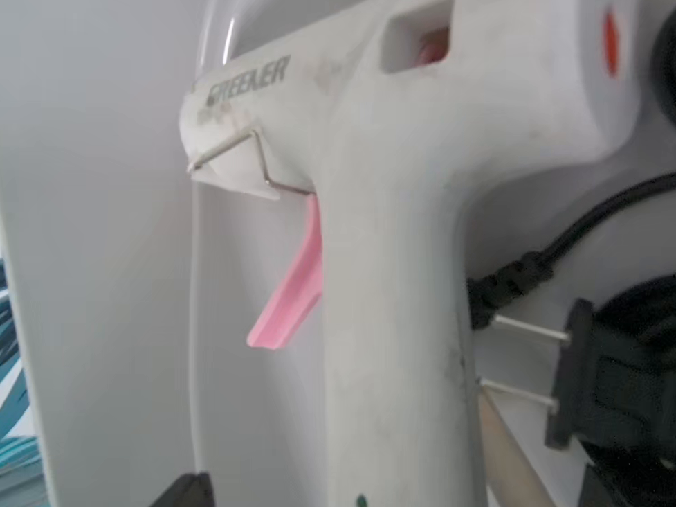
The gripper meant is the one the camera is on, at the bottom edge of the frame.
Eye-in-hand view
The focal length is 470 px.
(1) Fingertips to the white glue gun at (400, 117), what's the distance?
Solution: 72 millimetres
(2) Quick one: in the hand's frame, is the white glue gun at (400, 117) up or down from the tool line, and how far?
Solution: up: 63 millimetres
